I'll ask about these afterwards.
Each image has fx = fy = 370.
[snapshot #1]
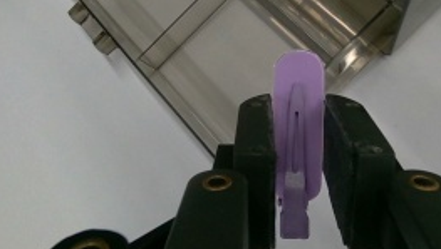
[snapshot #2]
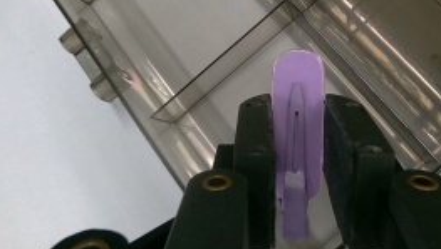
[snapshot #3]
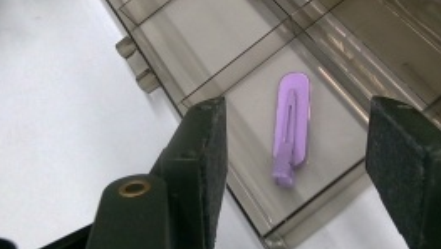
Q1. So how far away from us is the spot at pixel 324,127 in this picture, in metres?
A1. 0.161 meters.

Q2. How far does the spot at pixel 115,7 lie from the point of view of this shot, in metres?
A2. 0.228 meters.

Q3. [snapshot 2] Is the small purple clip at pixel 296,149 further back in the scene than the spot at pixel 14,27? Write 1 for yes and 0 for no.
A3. 0

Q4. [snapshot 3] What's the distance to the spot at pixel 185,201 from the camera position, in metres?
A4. 0.073 meters.

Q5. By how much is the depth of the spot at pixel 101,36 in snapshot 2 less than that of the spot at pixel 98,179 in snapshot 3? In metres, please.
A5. 0.027 meters.

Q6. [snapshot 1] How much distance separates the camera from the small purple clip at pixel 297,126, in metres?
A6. 0.090 meters.

